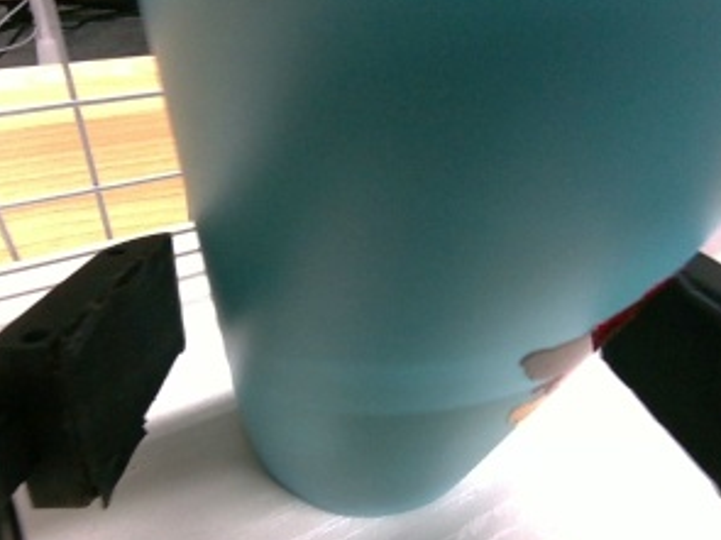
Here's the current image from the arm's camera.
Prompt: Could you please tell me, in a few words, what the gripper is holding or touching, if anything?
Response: A teal cup-like object is between the jaws; contact is unclear.

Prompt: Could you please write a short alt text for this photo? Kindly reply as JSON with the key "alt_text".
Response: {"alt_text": "Close-up wrist-camera view of a smooth, rounded object above a white surface, with dark gripper jaws at the left and right edges and a wire grid in the background."}

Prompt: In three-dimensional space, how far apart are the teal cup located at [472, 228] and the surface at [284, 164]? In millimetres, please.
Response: Around 17 millimetres

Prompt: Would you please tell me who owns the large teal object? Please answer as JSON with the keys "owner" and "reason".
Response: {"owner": null, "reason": "The photo doesn't show who owns it, so I'm afraid I can't tell."}

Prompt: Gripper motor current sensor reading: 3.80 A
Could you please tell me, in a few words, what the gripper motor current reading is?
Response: 3.80 A

